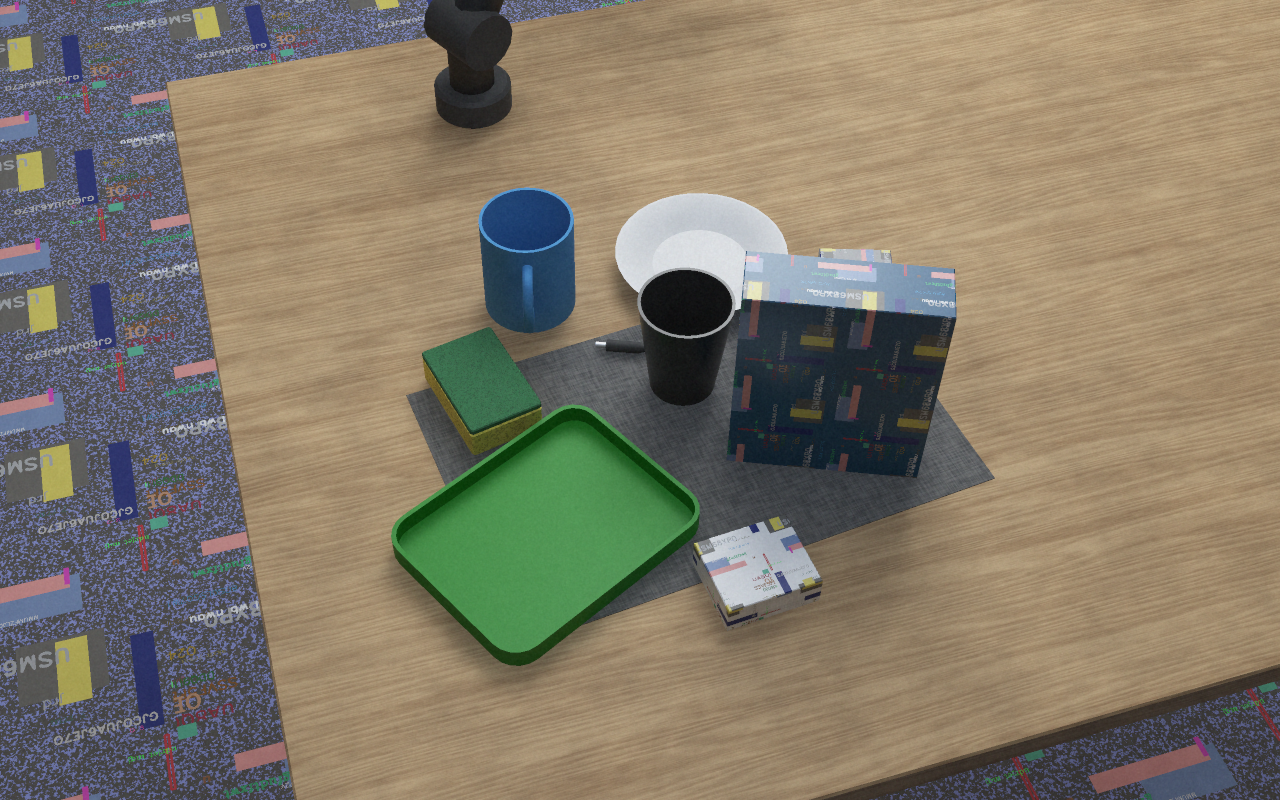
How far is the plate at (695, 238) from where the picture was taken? Its depth is about 5.1 ft.
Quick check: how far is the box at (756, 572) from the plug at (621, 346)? Straight line: 1.0 ft.
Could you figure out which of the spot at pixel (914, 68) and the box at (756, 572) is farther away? It's the spot at pixel (914, 68).
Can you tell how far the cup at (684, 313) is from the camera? 4.7 ft or so.
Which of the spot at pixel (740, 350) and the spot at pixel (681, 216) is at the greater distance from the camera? Probably the spot at pixel (681, 216).
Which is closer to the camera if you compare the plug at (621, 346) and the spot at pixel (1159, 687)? The closer one is the spot at pixel (1159, 687).
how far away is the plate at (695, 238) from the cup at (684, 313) Approximately 0.5 ft.
